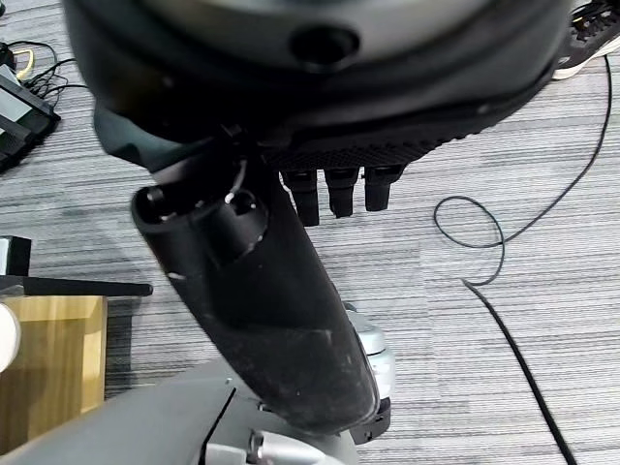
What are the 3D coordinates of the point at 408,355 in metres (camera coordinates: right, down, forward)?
(0.193, 0.221, 0.572)

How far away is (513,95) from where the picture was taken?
52 millimetres

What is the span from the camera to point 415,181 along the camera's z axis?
2.088ft

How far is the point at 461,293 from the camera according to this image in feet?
1.913

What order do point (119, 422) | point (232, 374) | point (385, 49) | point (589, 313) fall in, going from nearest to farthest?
point (385, 49) < point (119, 422) < point (232, 374) < point (589, 313)

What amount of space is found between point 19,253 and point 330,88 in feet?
2.810

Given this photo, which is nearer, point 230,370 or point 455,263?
point 230,370

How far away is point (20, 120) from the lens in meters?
0.687

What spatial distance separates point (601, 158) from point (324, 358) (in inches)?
31.74

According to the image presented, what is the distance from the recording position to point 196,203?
2.38 inches

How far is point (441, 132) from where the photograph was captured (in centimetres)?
6.0

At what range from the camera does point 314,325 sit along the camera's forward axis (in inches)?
3.20

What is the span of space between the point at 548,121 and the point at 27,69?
1.279 meters

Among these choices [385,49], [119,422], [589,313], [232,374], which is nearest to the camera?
[385,49]

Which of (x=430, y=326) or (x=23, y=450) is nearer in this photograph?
(x=23, y=450)

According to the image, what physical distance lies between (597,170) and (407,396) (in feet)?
1.951

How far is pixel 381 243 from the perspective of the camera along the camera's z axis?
2.029 ft

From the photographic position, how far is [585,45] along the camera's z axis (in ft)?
1.943

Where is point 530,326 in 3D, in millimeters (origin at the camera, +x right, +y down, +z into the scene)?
(420, 163, 560)

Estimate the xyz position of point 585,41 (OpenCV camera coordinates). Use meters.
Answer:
(0.565, -0.409, 0.590)

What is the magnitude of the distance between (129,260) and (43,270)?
0.689 ft

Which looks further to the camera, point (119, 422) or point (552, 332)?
point (552, 332)

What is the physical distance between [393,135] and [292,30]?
0.029 m
